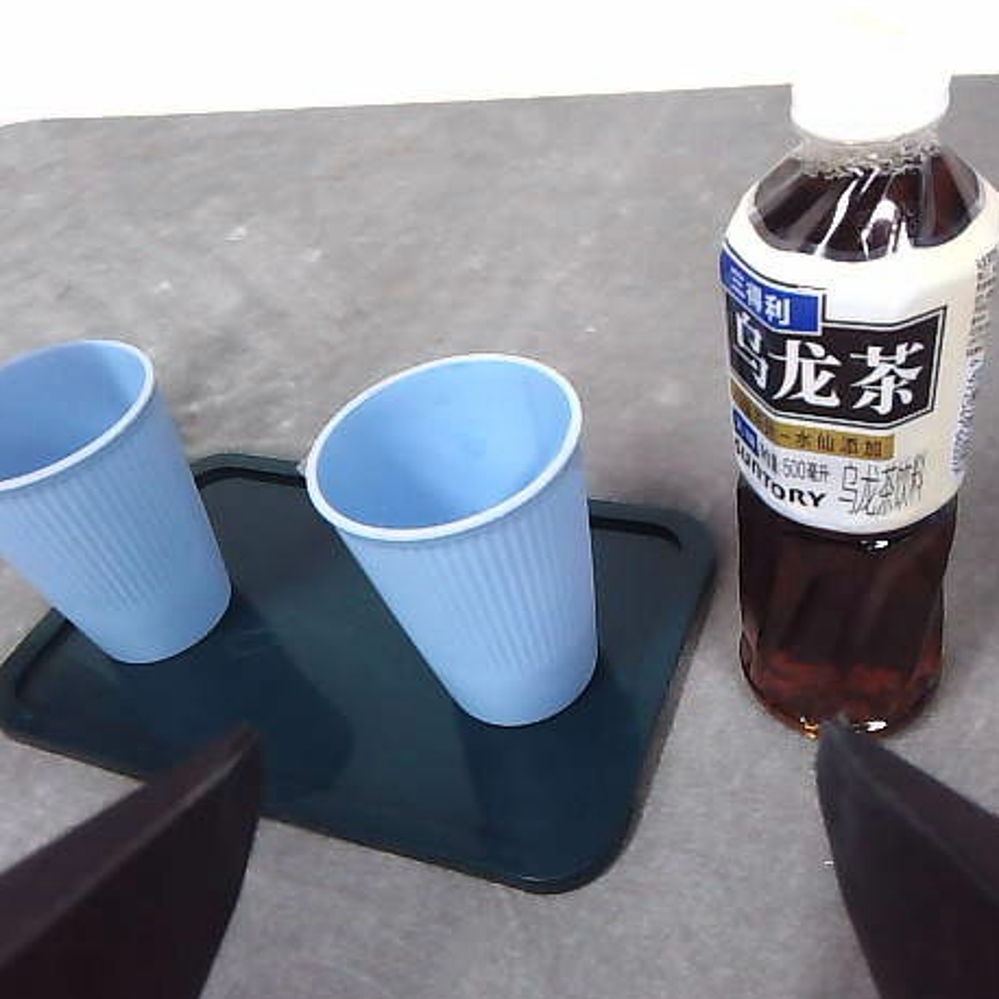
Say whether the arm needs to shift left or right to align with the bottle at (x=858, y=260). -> right
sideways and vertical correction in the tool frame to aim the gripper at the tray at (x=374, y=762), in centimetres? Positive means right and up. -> (-5.7, -12.6)
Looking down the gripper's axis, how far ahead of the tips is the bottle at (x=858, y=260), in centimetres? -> 9.7
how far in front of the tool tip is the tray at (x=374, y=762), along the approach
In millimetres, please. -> 178
